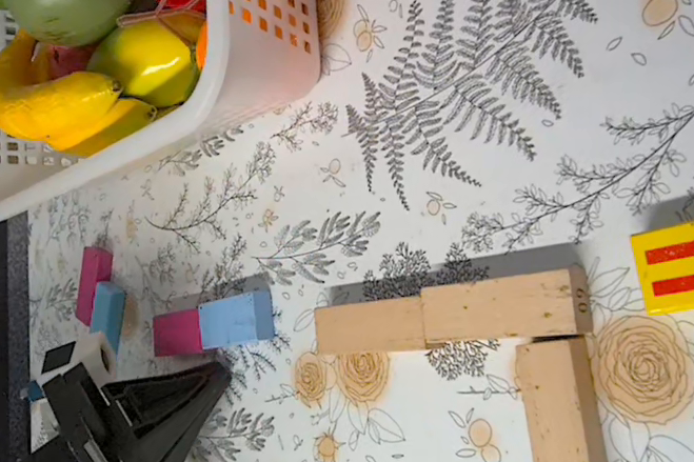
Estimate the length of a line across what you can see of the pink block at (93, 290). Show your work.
Real size ≈ 6.3 cm
Edge pixels: (88, 326), (100, 249)
Apparent size = sqrt((100 - 88)^2 + (326 - 249)^2) = 78 px
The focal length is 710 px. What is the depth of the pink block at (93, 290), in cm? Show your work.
Depth = focal length * real size / apparent size = 710 * 6.3 / 78 = 57.3 cm
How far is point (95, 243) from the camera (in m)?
0.638
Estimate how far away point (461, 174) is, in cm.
34.2
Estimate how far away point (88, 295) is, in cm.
61.6
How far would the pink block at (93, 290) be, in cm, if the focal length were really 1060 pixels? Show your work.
Depth = focal length * real size / apparent size = 1060 * 6.3 / 78 = 85.6 cm
